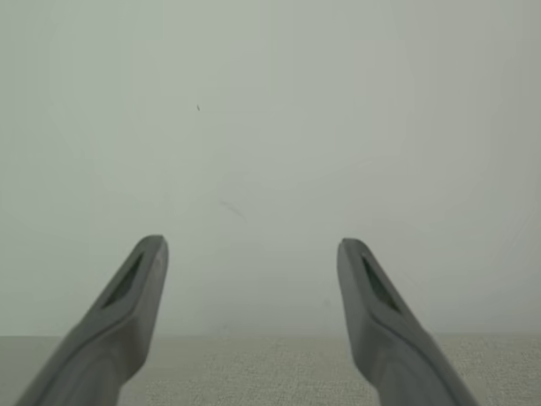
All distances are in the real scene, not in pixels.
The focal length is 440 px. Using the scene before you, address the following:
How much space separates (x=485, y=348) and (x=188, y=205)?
1.528 feet

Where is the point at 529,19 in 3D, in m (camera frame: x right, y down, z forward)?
(0.319, -0.226, 0.528)

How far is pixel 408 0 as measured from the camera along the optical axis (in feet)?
1.806

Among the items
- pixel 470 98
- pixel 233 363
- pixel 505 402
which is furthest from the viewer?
pixel 470 98

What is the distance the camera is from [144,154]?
690mm

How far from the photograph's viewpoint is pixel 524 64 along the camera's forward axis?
543mm

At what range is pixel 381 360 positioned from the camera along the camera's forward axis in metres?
0.082

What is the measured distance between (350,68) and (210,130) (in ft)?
0.731

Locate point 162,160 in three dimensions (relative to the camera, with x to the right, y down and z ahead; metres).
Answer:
(-0.173, -0.067, 0.686)

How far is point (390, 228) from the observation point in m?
0.641

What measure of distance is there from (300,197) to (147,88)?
0.950ft

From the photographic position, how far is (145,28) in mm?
630

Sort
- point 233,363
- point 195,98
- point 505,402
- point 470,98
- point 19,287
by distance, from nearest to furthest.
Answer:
point 505,402, point 233,363, point 470,98, point 195,98, point 19,287

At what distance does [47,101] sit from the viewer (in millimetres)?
699

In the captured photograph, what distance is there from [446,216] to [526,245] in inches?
4.46

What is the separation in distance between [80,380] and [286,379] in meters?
0.322

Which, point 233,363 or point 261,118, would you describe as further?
point 261,118

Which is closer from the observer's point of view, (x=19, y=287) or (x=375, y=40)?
(x=375, y=40)

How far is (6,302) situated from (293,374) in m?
0.724

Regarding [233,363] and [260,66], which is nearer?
[233,363]

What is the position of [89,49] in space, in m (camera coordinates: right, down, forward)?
(-0.282, -0.238, 0.657)

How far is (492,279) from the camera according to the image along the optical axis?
0.632m

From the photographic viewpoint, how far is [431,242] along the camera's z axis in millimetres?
634
